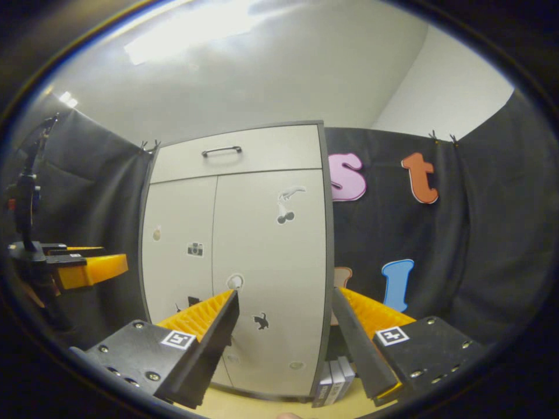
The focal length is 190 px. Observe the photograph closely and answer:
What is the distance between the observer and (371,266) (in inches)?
24.39

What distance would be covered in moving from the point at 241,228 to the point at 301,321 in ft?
0.858

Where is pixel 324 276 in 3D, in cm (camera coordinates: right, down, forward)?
(8.9, 15.1, 34.2)

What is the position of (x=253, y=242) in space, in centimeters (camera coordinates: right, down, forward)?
(-5.6, 7.9, 38.2)

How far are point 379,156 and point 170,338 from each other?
867 millimetres

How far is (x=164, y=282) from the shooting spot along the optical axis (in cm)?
38.8

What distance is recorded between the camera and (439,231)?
0.560 m

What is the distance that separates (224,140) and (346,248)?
0.582 m

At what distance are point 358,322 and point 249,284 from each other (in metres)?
0.315

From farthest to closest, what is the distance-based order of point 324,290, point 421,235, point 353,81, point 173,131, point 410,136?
point 173,131 > point 353,81 > point 410,136 > point 421,235 > point 324,290

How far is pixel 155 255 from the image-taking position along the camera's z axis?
40.8 centimetres

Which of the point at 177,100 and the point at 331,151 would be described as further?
the point at 177,100

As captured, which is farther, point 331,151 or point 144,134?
point 144,134

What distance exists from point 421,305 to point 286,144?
0.897m

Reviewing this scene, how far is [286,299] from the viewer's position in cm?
34.2

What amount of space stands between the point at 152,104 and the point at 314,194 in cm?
200.1

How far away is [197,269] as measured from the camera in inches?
15.11

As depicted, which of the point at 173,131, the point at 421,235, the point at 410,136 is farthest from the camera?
the point at 173,131

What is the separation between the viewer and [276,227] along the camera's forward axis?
1.254 feet

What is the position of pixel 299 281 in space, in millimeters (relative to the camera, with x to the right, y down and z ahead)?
(39, 163, 348)

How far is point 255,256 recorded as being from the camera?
37.4 cm

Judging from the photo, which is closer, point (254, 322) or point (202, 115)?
point (254, 322)

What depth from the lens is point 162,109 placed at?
136.2cm
